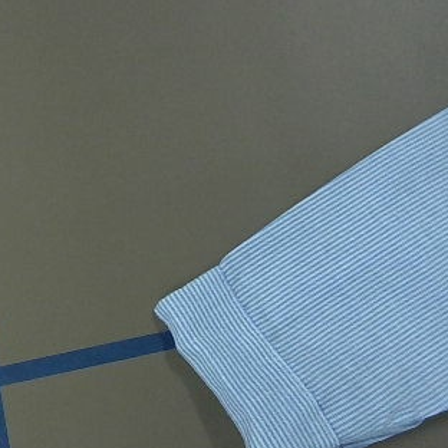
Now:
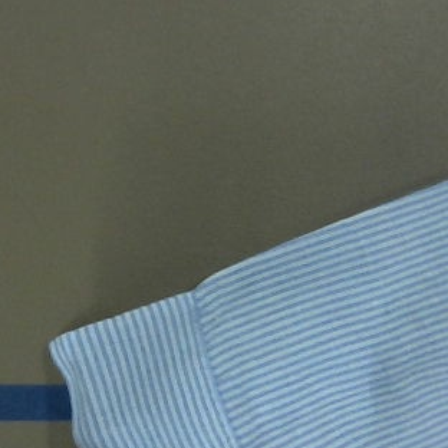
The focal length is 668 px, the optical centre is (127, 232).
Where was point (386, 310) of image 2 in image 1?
[326, 250]
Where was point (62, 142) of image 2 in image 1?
[136, 214]
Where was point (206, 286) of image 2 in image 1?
[224, 261]
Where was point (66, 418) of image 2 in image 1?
[173, 345]
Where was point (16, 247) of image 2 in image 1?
[127, 268]
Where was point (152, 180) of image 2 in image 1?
[184, 219]
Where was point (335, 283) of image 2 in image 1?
[293, 244]
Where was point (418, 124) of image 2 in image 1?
[312, 154]
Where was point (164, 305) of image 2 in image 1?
[205, 275]
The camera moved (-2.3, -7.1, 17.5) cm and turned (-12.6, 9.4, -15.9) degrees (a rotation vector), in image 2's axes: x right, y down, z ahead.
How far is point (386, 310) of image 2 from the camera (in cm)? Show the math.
Same point in image 1: (326, 250)
Lens distortion: small
Corrected for the turn = (326, 250) rotated by (12.6, -9.4, 15.9) degrees = (222, 143)
Shift in y = 143 − 310 = -167 px
Pixels from centre = 143 − 232 = -89 px
Depth = (focal length × move down − pixels from centre × move ahead) ÷ shift = (668 × (-7.1) − (-89) × 17.5) ÷ (-167) = (-4742.8 − (-1557.5)) ÷ (-167) = -3185.3 ÷ (-167) = 19.1 cm
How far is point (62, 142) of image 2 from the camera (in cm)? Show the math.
Same point in image 1: (136, 214)
Lens distortion: small
Corrected for the turn = (136, 214) rotated by (12.6, -9.4, 15.9) degrees = (51, 52)
Shift in y = 52 − 142 = -90 px
Pixels from centre = 52 − 232 = -180 px
Depth = (focal length × move down − pixels from centre × move ahead) ÷ shift = (668 × (-7.1) − (-180) × 17.5) ÷ (-90) = (-4742.8 − (-3150)) ÷ (-90) = -1592.8 ÷ (-90) = 17.7 cm
